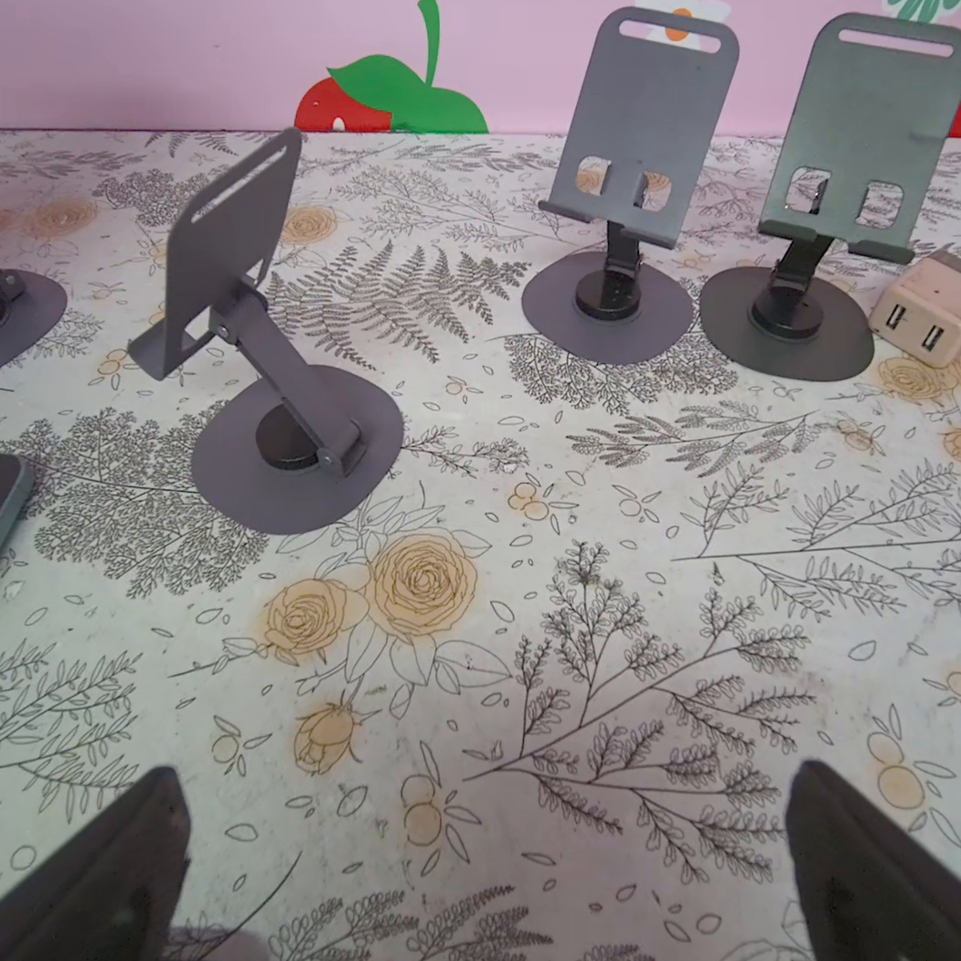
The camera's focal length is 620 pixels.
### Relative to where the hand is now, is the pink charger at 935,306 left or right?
Right.

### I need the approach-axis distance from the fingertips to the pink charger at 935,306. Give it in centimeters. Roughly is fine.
21 cm.

